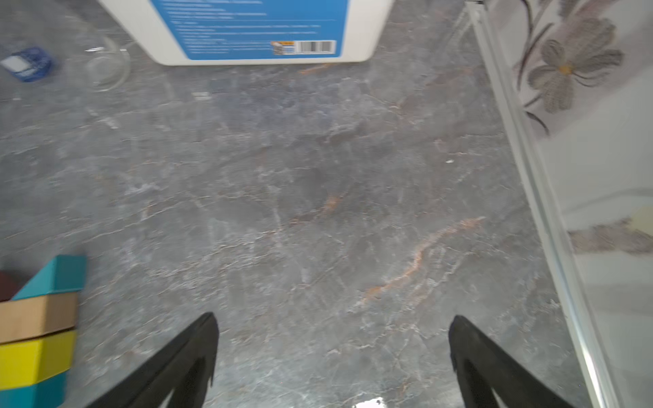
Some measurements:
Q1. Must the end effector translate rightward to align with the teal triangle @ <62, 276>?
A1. No

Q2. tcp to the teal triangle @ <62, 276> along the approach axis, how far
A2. Roughly 8.8 centimeters

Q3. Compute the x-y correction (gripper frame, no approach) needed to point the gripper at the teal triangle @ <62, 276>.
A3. Left by 23.8 centimeters, then down by 6.1 centimeters

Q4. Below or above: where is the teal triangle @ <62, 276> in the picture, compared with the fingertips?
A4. Above

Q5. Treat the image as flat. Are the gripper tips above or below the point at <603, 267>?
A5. Below

